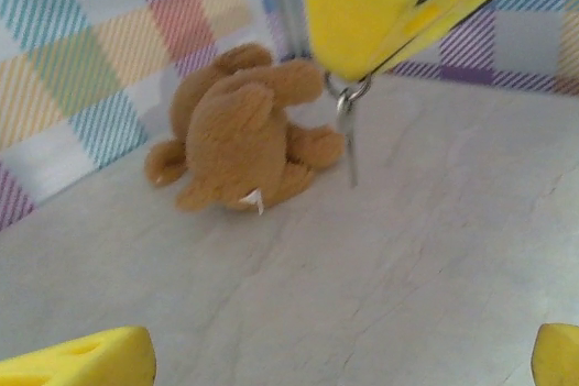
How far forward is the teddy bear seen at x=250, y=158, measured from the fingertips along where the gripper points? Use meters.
Estimated 0.312m.
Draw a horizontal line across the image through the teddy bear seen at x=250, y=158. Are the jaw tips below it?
Yes.
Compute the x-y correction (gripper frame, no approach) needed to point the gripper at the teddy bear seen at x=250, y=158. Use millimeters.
It's 83mm to the left and 83mm down in the gripper's frame.
